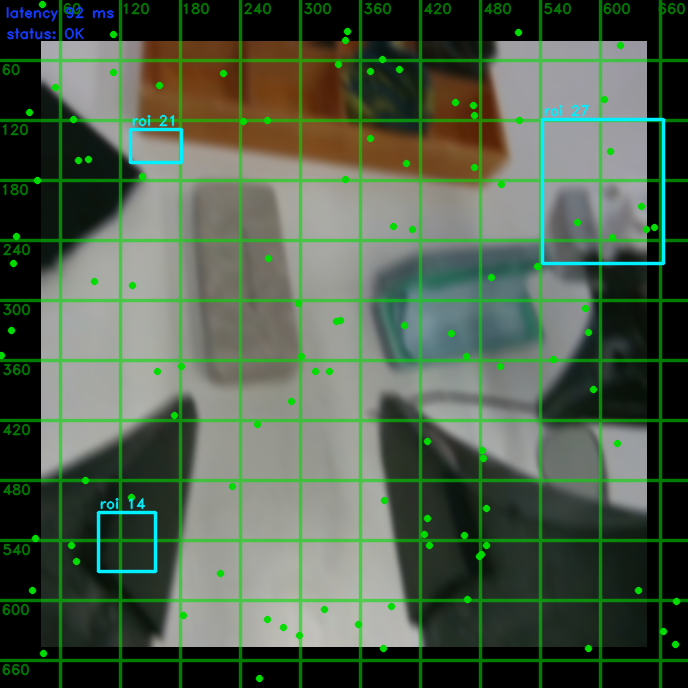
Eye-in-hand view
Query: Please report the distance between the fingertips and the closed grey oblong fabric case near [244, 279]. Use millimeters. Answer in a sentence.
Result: The separation between the fingertips and the closed grey oblong fabric case near [244, 279] measures 231 mm.
